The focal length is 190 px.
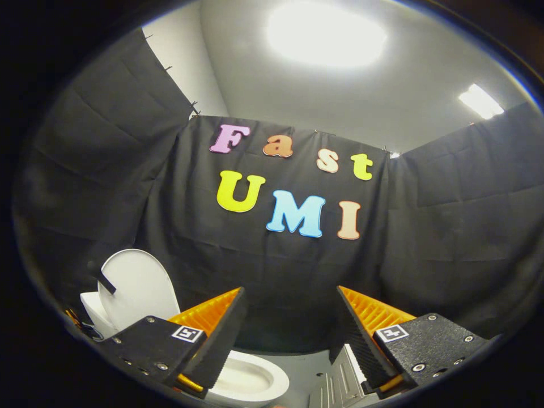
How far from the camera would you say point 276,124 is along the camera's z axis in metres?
1.580

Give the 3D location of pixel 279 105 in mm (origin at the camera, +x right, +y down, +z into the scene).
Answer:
(70, -1850, 2655)

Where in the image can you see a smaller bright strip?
(480, 102)

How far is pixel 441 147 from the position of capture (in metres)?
0.852

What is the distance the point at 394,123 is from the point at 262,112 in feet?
7.222

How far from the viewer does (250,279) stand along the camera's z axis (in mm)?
1076

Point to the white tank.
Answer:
(95, 314)

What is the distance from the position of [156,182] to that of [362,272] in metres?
1.694

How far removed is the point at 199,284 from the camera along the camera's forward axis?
1.064 m

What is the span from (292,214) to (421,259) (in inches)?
34.71

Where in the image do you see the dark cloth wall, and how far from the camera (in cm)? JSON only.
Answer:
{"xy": [279, 266], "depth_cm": 110.4}

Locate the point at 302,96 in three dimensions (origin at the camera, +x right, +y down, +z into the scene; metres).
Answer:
(0.390, -1.869, 2.326)

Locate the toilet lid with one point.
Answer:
(140,286)

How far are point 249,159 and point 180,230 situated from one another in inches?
31.07

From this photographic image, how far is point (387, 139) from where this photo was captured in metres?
2.473

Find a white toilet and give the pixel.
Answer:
(248, 382)

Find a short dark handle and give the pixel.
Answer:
[102, 279]

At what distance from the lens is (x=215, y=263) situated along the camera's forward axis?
1112 millimetres

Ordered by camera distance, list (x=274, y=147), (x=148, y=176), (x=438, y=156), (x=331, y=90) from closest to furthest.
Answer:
(x=438, y=156) < (x=148, y=176) < (x=274, y=147) < (x=331, y=90)

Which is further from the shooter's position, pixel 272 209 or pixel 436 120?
pixel 436 120

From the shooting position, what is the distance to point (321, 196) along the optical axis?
1.281 metres

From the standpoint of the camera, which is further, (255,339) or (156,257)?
(156,257)

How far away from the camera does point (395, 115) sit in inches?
77.49
